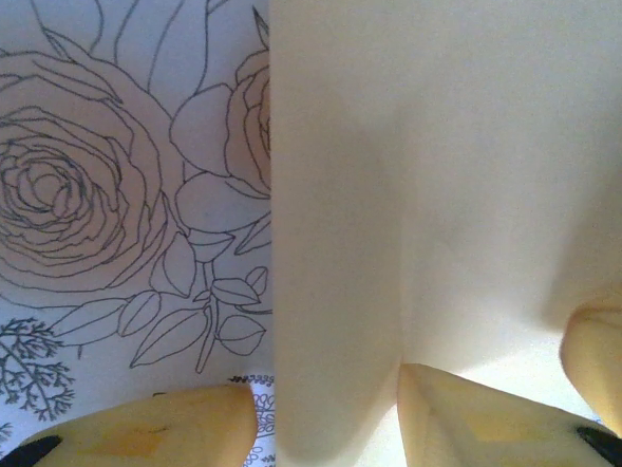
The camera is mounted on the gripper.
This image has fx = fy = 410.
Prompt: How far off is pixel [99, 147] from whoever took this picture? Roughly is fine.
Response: 6 cm

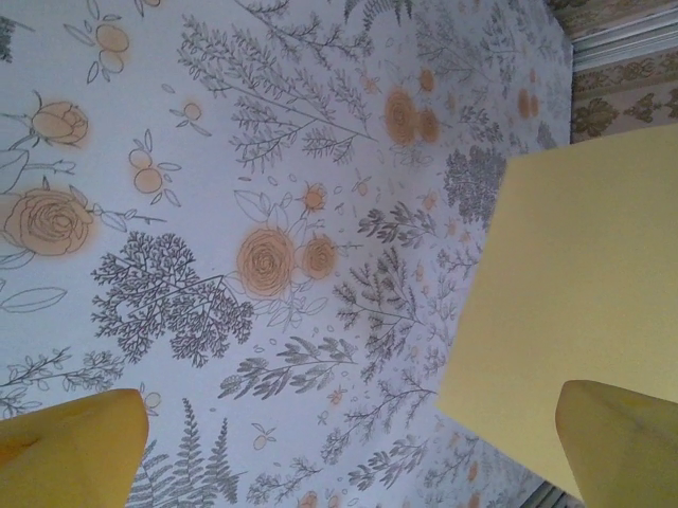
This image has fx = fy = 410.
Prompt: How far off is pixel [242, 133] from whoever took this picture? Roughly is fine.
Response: 22 cm

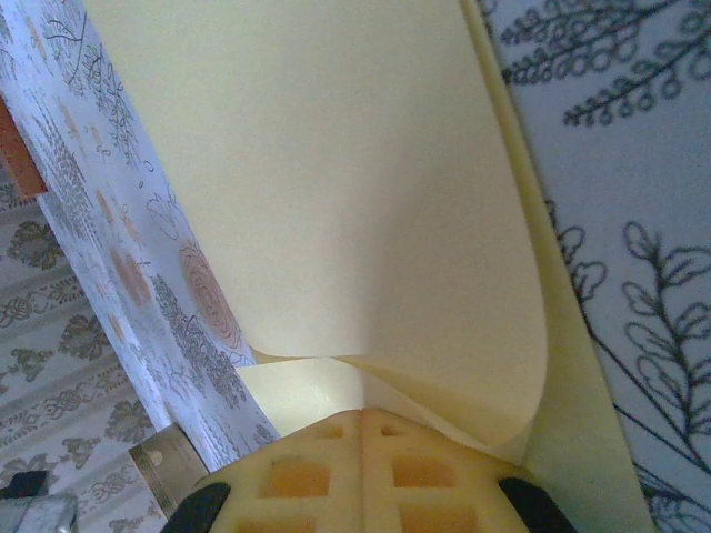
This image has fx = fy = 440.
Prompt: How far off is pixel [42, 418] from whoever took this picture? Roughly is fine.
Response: 58 cm

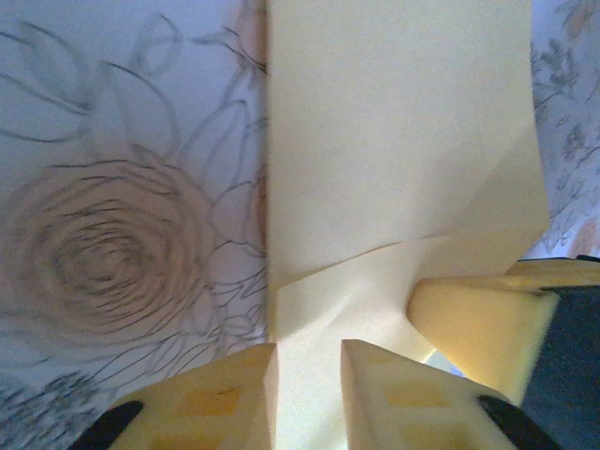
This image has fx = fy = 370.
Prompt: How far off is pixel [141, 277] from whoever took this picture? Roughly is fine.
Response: 7 cm

